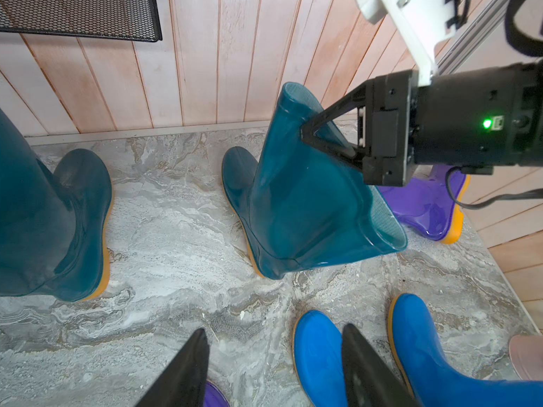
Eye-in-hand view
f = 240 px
In image pixels, stepping by dx = x of the dark teal boot at (25, 218) minus x of the darker purple rubber boot at (215, 393) moves you which way, right or left? Left
Moving straight at a fixed speed, which of the dark teal boot at (25, 218) or the darker purple rubber boot at (215, 393) would take the camera fewer seconds to touch? The dark teal boot
When pixel columns are numbered from the left, which object has the smaller column index, the dark teal boot at (25, 218) or the darker purple rubber boot at (215, 393)? The dark teal boot
